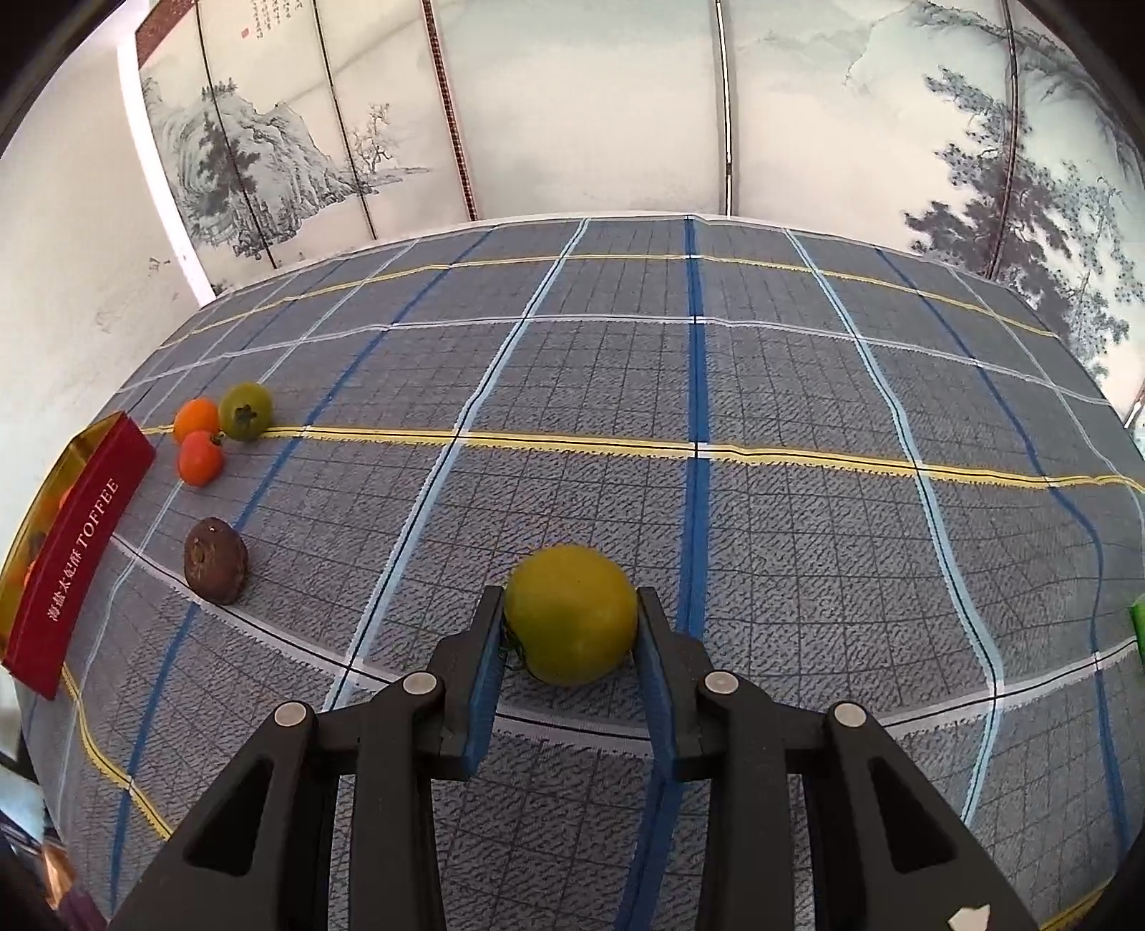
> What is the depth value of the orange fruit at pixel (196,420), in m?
about 0.22 m
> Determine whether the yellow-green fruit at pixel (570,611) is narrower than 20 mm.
nope
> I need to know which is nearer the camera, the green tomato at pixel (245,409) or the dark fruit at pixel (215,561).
the dark fruit
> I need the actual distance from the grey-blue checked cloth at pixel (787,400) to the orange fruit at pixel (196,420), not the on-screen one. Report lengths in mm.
about 361 mm
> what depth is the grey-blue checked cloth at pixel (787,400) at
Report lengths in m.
about 0.19 m
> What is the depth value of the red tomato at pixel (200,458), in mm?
about 194 mm
